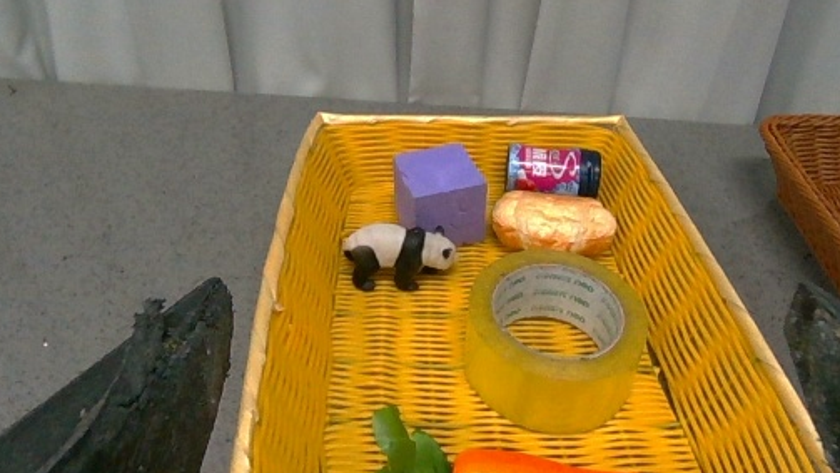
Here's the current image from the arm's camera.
How much more must the gripper move forward for its fingers to be level with the yellow tray seen at x=715, y=422? A rough figure will do. Say it as you would aloud.

seven inches

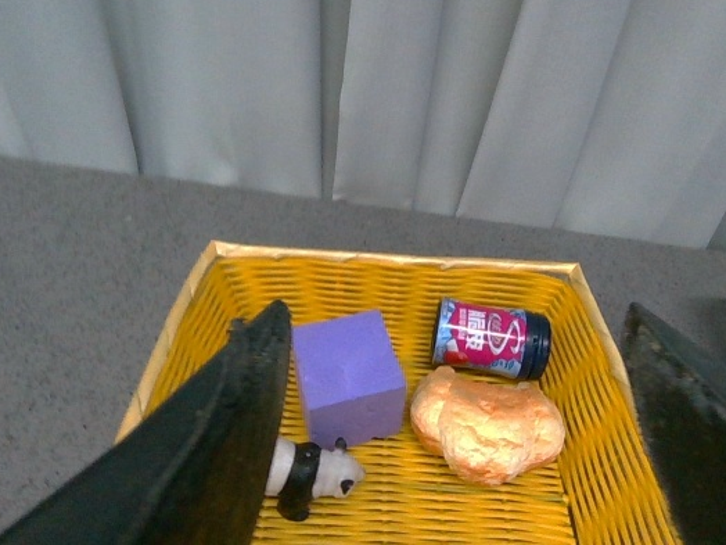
How much more must the gripper move forward for its fingers to be level with the yellow tray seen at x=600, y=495? A rough figure will do. Say it as you would aloud.

five inches

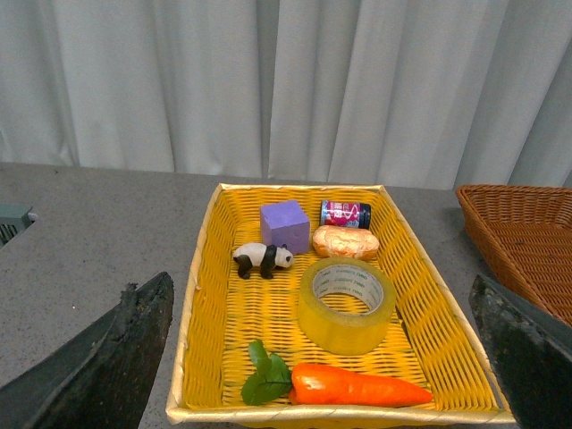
How much more must the gripper move forward for its fingers to be level with the yellow tray seen at x=432, y=349? A rough figure will do. Say it as you would aloud.

seven inches

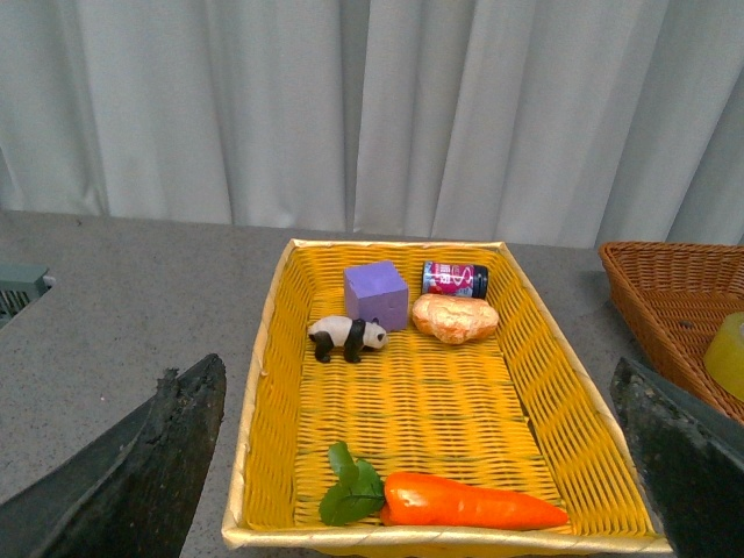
How much more must the gripper move forward for its fingers to be level with the yellow tray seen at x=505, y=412? A rough figure will do. Say it as you would aloud.

nine inches

